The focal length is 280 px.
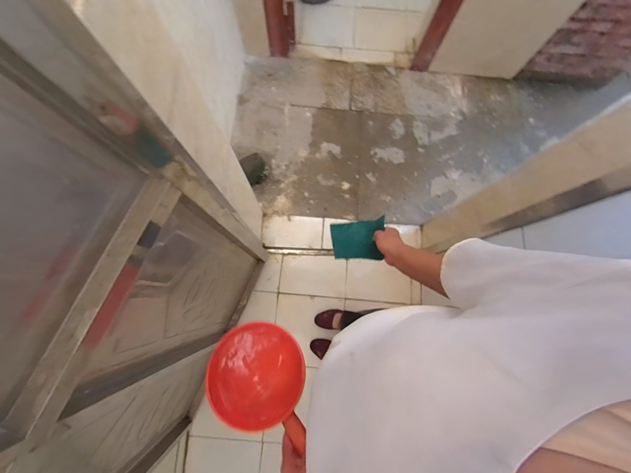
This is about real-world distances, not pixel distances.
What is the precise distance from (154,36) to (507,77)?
1663 mm

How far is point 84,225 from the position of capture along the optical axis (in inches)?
11.64

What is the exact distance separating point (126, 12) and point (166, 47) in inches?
3.85

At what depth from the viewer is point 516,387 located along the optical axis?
0.168 meters

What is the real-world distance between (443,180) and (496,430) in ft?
4.510

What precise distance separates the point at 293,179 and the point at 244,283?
0.547 meters

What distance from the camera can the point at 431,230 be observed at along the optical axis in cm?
122.6

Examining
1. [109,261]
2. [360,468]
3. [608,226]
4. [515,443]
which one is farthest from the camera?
[608,226]

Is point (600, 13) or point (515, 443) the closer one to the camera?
point (515, 443)

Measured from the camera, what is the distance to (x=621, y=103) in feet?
1.627

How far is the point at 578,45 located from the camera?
1.255m

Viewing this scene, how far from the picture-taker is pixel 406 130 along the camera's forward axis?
56.14 inches

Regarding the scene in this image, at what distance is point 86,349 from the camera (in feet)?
1.121

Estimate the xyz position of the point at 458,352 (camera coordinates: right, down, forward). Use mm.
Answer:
(106, 87, 210)

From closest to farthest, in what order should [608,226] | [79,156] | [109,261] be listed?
1. [79,156]
2. [109,261]
3. [608,226]

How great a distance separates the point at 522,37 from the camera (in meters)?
1.236

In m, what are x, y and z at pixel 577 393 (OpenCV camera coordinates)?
(0.134, 0.080, 0.144)

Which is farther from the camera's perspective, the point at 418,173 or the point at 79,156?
the point at 418,173

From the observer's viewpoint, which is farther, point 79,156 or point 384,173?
point 384,173

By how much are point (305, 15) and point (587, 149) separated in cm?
150.7

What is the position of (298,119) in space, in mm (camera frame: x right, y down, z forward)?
(-83, -591, 1423)

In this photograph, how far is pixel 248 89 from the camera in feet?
4.833

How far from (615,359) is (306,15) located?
1.852 meters
